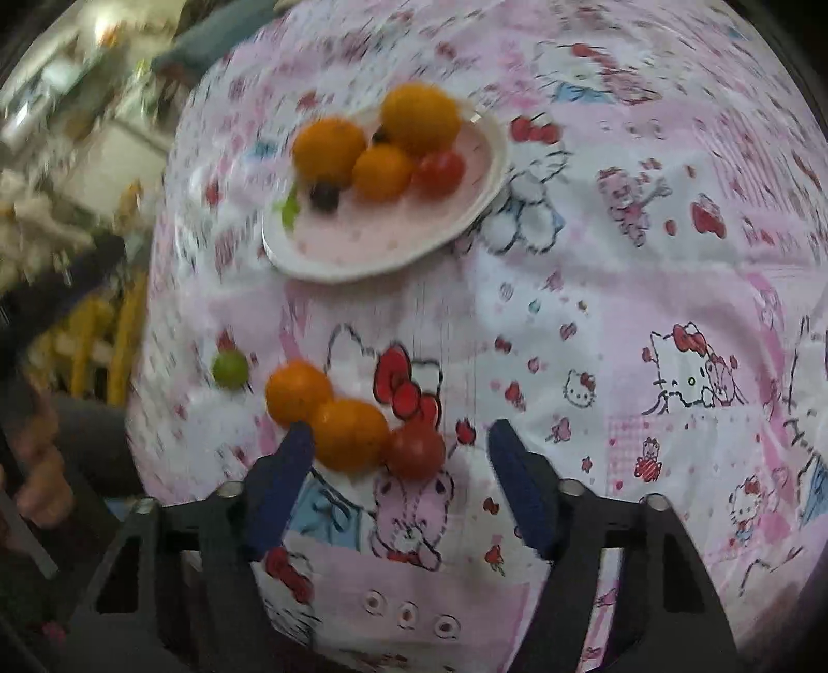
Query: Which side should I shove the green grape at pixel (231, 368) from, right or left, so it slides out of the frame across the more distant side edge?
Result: left
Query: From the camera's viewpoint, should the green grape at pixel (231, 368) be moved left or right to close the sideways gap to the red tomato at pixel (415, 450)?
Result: right
